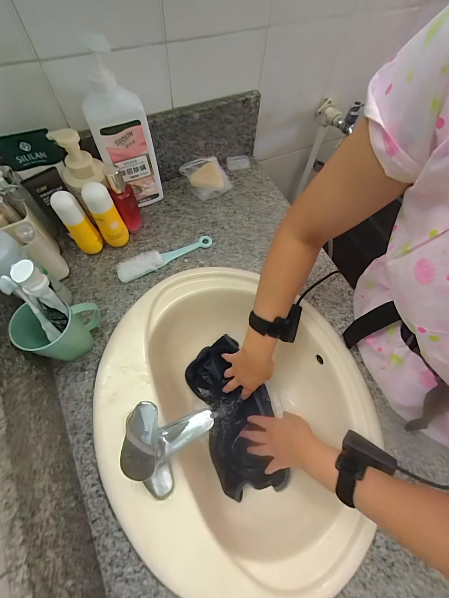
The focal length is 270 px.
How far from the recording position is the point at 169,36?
0.434m

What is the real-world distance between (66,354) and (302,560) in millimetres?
462

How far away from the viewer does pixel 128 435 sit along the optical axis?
38.4cm

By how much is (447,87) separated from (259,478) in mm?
606

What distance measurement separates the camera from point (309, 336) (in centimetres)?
54.1

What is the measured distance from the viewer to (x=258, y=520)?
0.452m

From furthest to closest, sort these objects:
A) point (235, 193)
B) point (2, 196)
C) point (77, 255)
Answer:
point (235, 193) → point (77, 255) → point (2, 196)

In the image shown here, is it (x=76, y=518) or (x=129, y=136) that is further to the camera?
(x=129, y=136)

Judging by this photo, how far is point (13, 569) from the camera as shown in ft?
0.890

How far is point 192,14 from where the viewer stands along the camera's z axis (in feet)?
1.264

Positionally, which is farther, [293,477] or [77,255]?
[77,255]

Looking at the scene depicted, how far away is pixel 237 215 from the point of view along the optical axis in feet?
2.092

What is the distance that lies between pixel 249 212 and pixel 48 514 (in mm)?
617

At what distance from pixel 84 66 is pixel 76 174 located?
0.523 ft

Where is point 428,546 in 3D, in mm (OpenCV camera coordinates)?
(194, 234, 259)

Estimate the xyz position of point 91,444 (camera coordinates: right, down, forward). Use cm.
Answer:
(-21.2, 23.3, 44.4)

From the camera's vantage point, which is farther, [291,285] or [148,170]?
[148,170]

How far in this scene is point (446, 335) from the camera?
26.0cm

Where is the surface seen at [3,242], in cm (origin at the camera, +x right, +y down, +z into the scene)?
(-29.7, -7.7, 37.0)

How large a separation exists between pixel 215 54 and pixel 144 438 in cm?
71.6

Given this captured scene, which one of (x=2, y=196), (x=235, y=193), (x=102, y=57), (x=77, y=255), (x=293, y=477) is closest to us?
(x=102, y=57)

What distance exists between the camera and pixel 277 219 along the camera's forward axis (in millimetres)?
640

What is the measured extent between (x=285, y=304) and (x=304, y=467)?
0.245m
